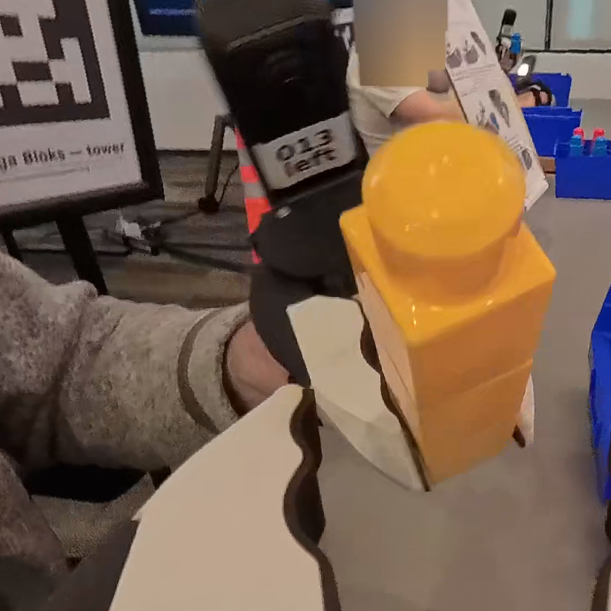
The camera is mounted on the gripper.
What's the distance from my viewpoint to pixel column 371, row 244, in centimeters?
About 11.4 centimeters.

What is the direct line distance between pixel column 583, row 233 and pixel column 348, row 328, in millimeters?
roughly 1160 millimeters

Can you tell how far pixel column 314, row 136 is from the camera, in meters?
Depth: 0.273 meters.

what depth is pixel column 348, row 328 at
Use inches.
Roughly 9.4 inches from the viewpoint.

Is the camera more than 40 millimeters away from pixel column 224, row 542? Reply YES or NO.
YES

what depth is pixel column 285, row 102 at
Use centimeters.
I'd estimate 25.3 centimeters.

